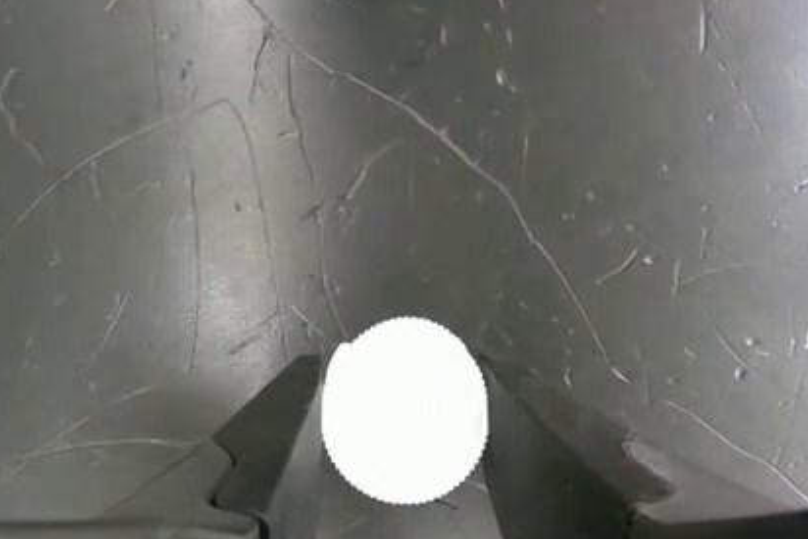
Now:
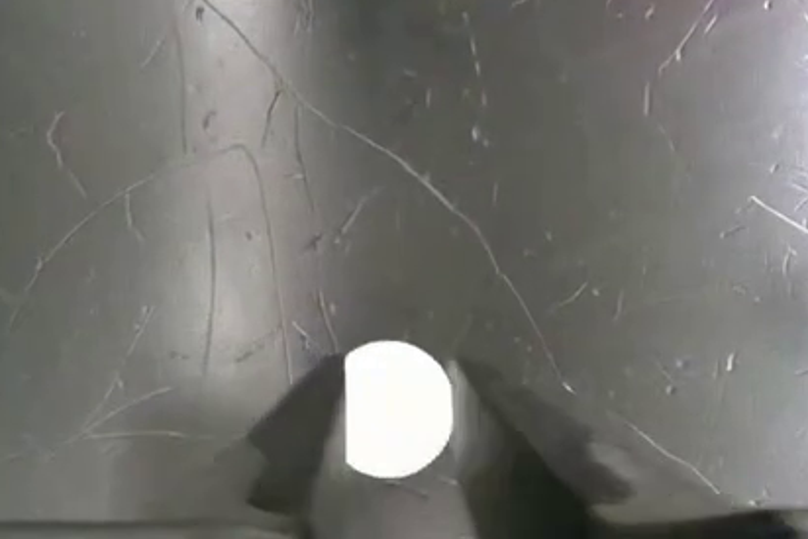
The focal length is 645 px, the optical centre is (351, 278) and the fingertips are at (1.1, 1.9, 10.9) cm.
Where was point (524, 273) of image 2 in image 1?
[563, 240]
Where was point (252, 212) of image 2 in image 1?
[240, 179]
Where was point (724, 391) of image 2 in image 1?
[804, 373]
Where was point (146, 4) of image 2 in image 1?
out of view
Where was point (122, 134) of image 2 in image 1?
[85, 92]
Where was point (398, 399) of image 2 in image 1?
[420, 380]
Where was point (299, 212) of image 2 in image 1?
[295, 177]
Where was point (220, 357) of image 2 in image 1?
[208, 350]
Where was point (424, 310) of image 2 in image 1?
[446, 288]
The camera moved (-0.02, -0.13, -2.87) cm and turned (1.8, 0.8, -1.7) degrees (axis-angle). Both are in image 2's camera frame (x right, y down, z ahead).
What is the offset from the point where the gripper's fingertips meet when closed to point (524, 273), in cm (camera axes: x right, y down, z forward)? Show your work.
Match in image 1: (563, 240)
Lens distortion: small
Corrected for the turn = (563, 240) rotated by (-1.8, -0.8, 1.7) degrees = (554, 267)
Shift in x = 554 − 524 = 30 px
Pixels from centre = 554 − 351 = 203 px
Depth = (focal length × move right − pixels from centre × move ahead) ÷ shift = (645 × (-0.02) − 203 × (-2.87)) ÷ 30 = (-12.9 − (-582.61)) ÷ 30 = 569.71 ÷ 30 = 19.0 cm
Right of the camera = (x − centre x) × depth ÷ focal length = (524 − 351) × 19.0 ÷ 645 = 5.1 cm
Down from the camera = (y − centre y) × depth ÷ focal length = (273 − 278) × 19.0 ÷ 645 = -0.1 cm
From the fingertips = (right, down, depth) − fingertips = (5.1, -0.1, 19.0) − (1.1, 1.9, 10.9) = (4.0, -2.0, 8.1) cm
Is that point where the fingertips would close? no
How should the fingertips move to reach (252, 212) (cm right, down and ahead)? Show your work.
Match in image 1: (240, 179)
Lens distortion: small
Corrected for the turn = (240, 179) rotated by (-1.8, -0.8, 1.7) degrees = (234, 196)
Shift in x = 234 − 252 = -18 px
Pixels from centre = 234 − 351 = -117 px
Depth = (focal length × move right − pixels from centre × move ahead) ÷ shift = (645 × (-0.02) − (-117) × (-2.87)) ÷ (-18) = (-12.9 − 335.79) ÷ (-18) = -348.69 ÷ (-18) = 19.4 cm
Right of the camera = (x − centre x) × depth ÷ focal length = (252 − 351) × 19.4 ÷ 645 = -3.0 cm
Down from the camera = (y − centre y) × depth ÷ focal length = (212 − 278) × 19.4 ÷ 645 = -2.0 cm
From the fingertips = (right, down, depth) − fingertips = (-3.0, -2.0, 19.4) − (1.1, 1.9, 10.9) = (-4.1, -3.9, 8.5) cm
Is that point where the fingertips would close? no
